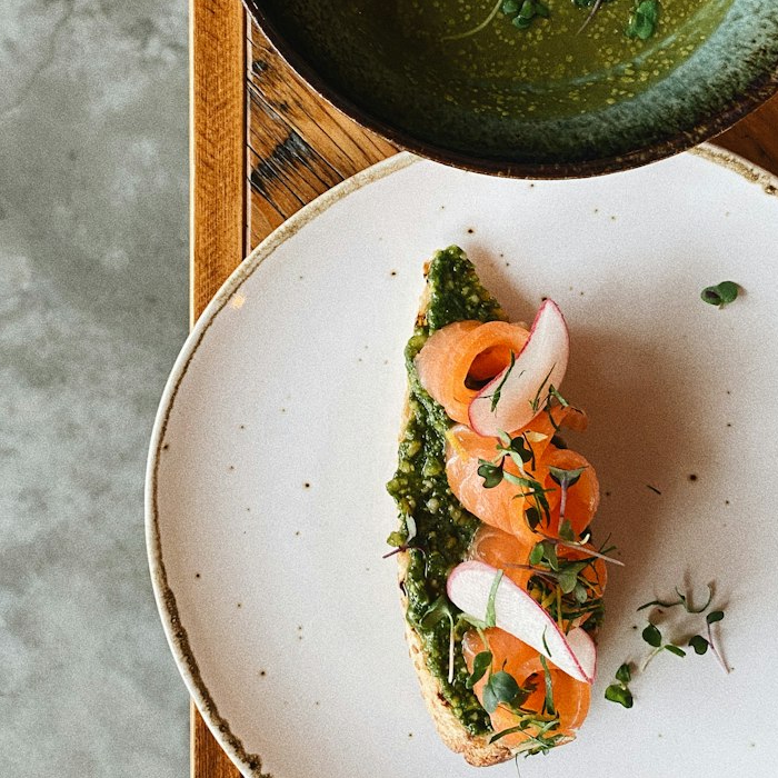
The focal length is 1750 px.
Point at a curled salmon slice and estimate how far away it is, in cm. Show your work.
Position in the image: (520, 487)
Edges: (447, 461), (595, 512)
Span in pixels = sqrt((595 - 447)**2 + (512 - 461)**2) = 157 px
True span ~ 5.1 cm
Distance = focal length * true span / span in pixels = 1750 * 5.1 / 157 = 56.8 cm
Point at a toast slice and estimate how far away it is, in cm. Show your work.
Position in the image: (430, 664)
Edges: (439, 255), (448, 748)
Span in pixels = sqrt((448 - 439)**2 + (748 - 255)**2) = 493 px
True span ~ 16.5 cm
Distance = focal length * true span / span in pixels = 1750 * 16.5 / 493 = 58.6 cm
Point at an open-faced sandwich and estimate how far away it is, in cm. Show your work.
Position in the image: (496, 526)
Edges: (456, 246), (514, 752)
Span in pixels = sqrt((514 - 456)**2 + (752 - 246)**2) = 509 px
True span ~ 16.8 cm
Distance = focal length * true span / span in pixels = 1750 * 16.8 / 509 = 57.8 cm
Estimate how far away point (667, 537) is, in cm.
59.5
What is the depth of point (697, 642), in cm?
59.2
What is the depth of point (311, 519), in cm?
60.0
